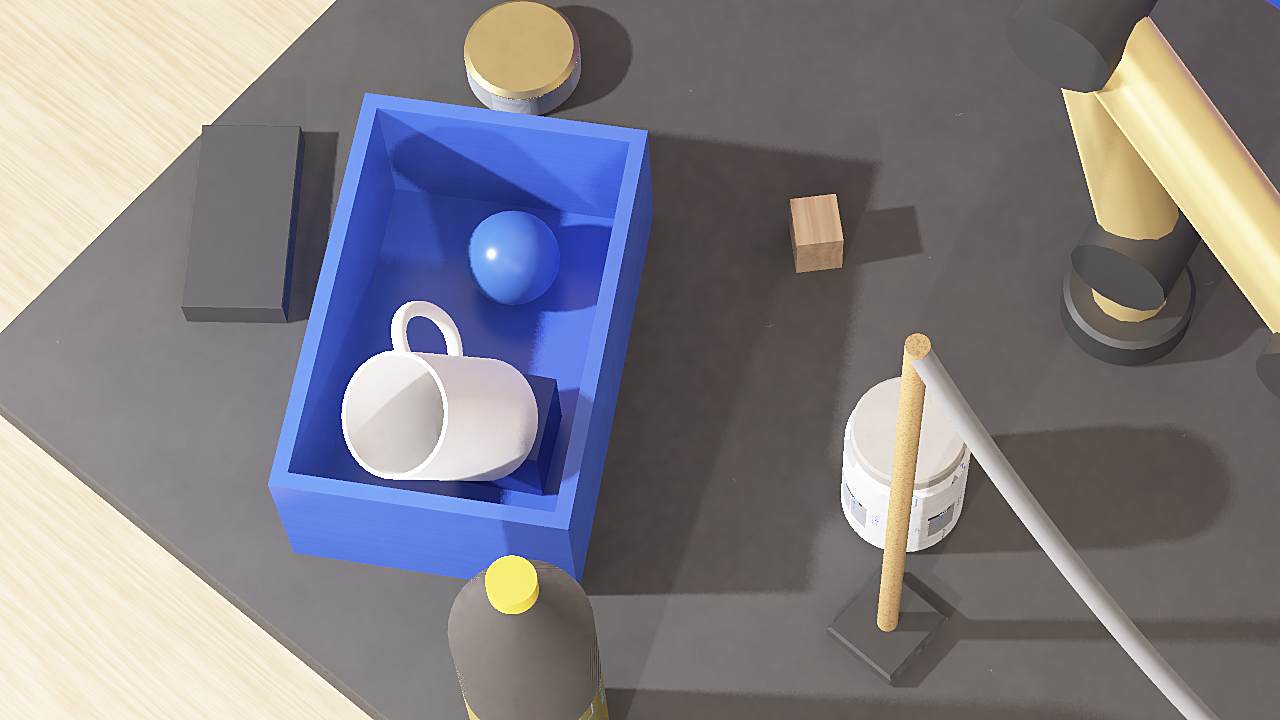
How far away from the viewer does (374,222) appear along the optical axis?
2.101m

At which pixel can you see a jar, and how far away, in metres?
(876,464), 1.925 metres

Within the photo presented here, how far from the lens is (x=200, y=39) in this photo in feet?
10.557

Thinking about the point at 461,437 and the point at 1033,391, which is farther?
the point at 1033,391

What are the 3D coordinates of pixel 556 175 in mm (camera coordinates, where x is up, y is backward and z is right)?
(131, -2097, -59)

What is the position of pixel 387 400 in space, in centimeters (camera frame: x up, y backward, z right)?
(-2.7, -195.2, -16.7)

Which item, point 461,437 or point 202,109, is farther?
point 202,109

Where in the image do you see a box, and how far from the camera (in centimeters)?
(243, 224), 212.6 centimeters

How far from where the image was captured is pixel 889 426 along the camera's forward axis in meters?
1.936

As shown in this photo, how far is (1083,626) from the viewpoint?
199.8cm

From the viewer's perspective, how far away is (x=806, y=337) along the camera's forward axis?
2.098 m

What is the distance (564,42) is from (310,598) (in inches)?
17.89

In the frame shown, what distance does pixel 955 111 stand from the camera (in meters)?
2.173

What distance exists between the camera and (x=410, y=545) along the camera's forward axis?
78.33 inches

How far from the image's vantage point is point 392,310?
2.117m

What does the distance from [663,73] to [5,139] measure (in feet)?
3.940

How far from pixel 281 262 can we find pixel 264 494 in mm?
171

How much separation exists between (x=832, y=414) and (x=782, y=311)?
0.088m
